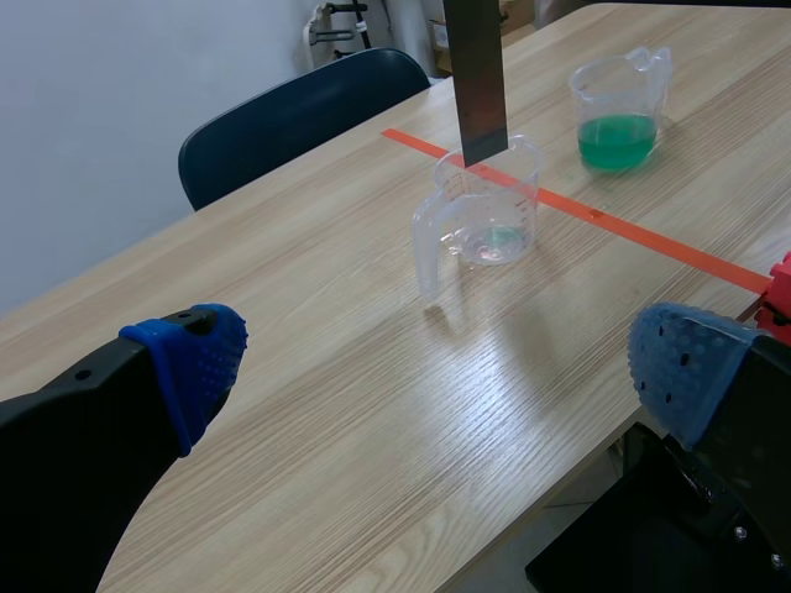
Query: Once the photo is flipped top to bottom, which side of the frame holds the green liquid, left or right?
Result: Right.
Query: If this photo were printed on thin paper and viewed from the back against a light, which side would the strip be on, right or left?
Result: Left.
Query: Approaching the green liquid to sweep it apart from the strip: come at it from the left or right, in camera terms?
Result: Right.
